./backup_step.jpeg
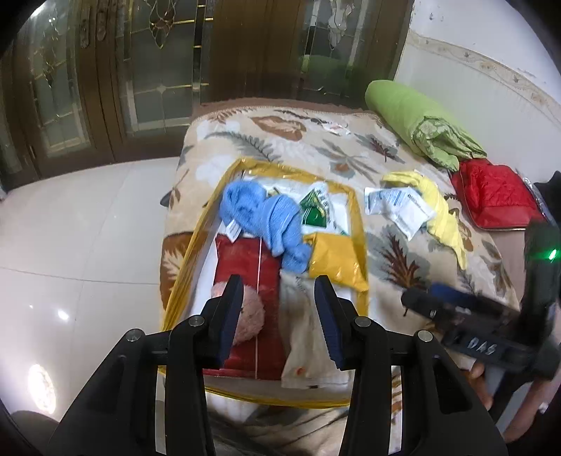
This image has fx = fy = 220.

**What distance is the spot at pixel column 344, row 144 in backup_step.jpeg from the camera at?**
508 millimeters.

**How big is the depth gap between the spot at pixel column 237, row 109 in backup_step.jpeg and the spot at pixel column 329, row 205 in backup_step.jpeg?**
273 millimeters.

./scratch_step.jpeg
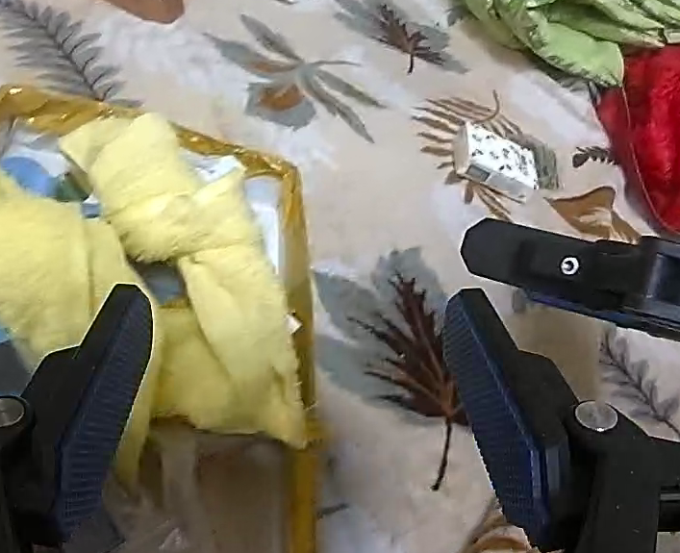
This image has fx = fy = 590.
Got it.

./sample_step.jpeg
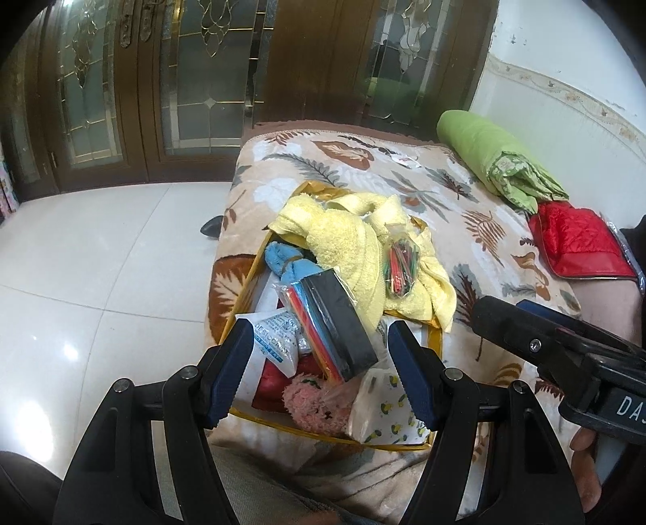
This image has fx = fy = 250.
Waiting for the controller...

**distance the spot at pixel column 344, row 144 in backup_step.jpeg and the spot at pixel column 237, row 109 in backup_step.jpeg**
318 millimeters.

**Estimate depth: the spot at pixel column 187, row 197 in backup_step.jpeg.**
319 millimeters.

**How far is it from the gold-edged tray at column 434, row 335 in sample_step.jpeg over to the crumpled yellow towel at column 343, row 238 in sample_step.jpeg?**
136 millimeters.

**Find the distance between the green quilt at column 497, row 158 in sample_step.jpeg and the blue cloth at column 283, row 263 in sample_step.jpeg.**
600 millimeters.

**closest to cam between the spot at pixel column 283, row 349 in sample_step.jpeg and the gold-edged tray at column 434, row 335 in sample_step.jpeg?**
The spot at pixel column 283, row 349 in sample_step.jpeg.

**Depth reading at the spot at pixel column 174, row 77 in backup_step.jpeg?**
782 millimeters.

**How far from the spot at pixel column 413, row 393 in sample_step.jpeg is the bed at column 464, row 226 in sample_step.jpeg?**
454 millimeters.

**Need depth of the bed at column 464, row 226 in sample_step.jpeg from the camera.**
434 millimeters.

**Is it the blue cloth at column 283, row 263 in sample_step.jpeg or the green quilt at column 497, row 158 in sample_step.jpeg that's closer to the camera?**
The blue cloth.

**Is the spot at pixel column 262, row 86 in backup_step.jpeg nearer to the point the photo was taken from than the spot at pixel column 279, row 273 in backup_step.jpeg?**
No.

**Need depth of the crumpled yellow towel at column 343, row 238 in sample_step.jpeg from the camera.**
199 millimeters.

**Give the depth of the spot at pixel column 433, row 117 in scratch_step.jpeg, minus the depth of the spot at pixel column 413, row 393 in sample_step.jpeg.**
439 millimeters.

